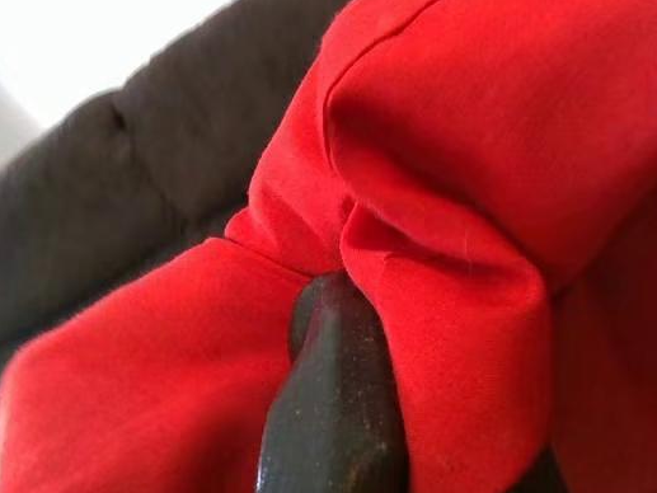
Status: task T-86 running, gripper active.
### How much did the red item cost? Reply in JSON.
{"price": null, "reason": "can't tell from the photo"}

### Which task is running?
The running task is T-86.

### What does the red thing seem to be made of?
It seems to be made of soft fabric.

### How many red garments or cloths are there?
There is one.

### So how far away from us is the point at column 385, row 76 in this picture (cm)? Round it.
6 centimetres

